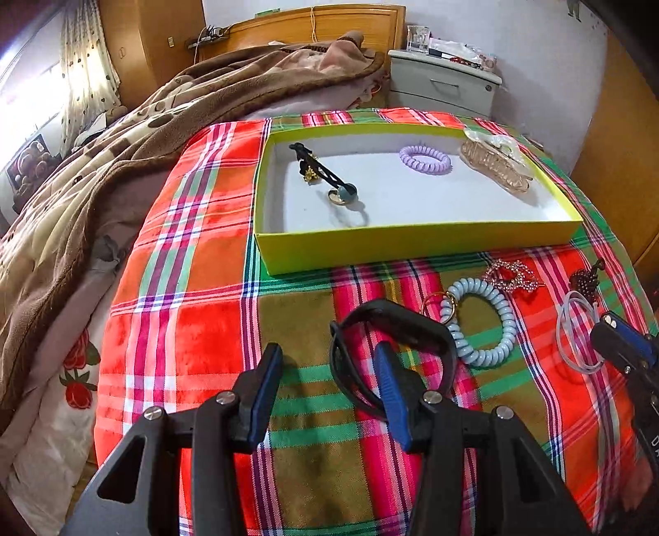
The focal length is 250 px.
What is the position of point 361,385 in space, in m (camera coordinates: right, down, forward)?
(0.016, 0.046, 0.108)

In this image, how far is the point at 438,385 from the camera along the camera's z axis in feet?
0.37

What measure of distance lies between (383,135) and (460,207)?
10.9cm

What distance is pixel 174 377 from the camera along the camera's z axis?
0.12 meters

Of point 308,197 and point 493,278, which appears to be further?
point 308,197

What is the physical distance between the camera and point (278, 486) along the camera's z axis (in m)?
0.09

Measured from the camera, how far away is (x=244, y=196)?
200mm

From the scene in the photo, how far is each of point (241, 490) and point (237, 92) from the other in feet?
2.00

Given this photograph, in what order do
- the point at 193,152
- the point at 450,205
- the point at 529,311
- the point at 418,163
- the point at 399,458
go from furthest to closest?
the point at 193,152
the point at 418,163
the point at 450,205
the point at 529,311
the point at 399,458

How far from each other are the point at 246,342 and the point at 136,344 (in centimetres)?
7.9

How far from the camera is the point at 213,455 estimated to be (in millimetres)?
51

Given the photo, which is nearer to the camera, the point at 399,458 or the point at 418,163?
the point at 399,458

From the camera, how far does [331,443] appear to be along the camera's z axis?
10.0cm

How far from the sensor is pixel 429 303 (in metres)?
0.14

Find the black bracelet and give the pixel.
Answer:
(396, 330)

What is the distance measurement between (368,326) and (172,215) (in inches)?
7.52

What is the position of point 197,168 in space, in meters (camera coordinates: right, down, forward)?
(-0.139, -0.124, 0.229)

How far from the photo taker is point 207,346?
12.5 centimetres
